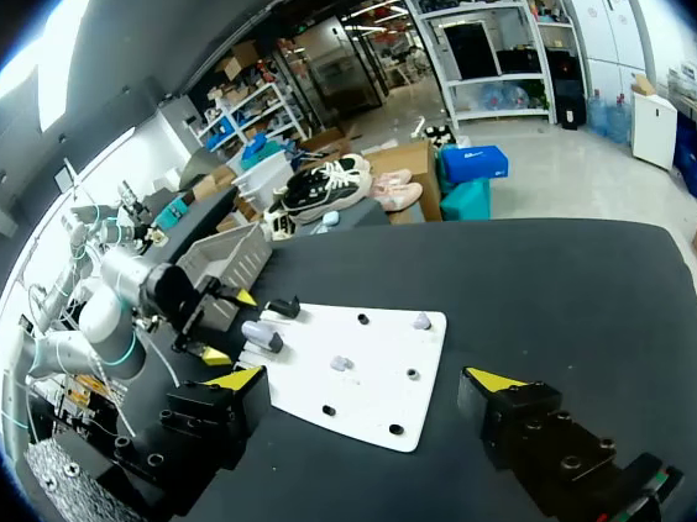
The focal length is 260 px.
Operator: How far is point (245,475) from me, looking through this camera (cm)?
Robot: 23.2 centimeters.
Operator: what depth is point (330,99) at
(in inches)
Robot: 158.6 inches.
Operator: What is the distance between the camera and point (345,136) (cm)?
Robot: 274.7 centimeters.
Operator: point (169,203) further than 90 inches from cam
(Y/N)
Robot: Y.
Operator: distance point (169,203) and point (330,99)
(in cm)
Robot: 335.2 centimeters.
